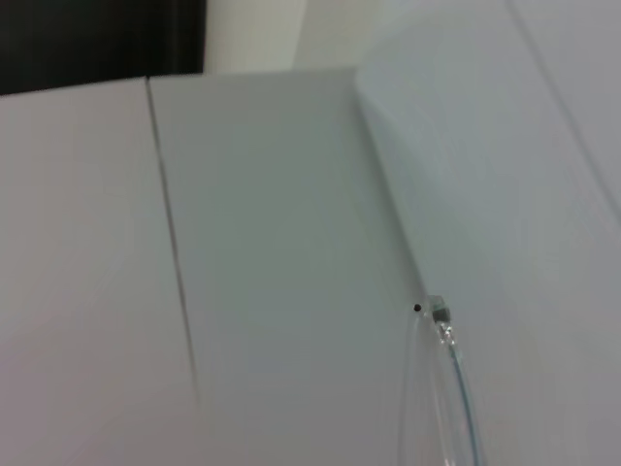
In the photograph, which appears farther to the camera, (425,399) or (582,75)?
(425,399)

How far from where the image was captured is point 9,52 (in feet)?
9.114

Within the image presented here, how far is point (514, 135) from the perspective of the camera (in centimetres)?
61.7

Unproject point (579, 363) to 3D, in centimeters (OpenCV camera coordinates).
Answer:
(25.3, 12.4, 57.1)

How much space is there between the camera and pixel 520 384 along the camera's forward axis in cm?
67.2

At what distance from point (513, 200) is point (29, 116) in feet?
2.279

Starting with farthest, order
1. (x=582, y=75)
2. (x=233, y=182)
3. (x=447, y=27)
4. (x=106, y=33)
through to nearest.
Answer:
(x=106, y=33) > (x=233, y=182) > (x=447, y=27) > (x=582, y=75)

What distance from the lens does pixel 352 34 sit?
3.648 ft

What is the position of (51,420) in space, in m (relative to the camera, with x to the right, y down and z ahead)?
(-0.327, 0.230, 0.732)

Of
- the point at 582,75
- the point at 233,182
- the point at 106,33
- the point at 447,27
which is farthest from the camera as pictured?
the point at 106,33

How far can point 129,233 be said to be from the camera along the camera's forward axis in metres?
0.836

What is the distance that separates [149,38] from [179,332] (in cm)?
224.5

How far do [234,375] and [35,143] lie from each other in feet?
1.458

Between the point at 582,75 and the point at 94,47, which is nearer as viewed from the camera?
the point at 582,75

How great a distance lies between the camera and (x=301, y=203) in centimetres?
90.2

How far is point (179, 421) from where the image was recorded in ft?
2.492

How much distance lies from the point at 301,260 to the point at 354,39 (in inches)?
18.85

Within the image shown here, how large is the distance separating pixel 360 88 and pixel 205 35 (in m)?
1.707

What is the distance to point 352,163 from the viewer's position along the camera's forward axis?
948 millimetres

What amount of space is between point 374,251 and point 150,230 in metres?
0.330

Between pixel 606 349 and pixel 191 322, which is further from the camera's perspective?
pixel 191 322

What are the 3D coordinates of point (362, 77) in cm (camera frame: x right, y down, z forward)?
(7.5, -26.0, 97.2)

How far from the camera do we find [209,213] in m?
0.868
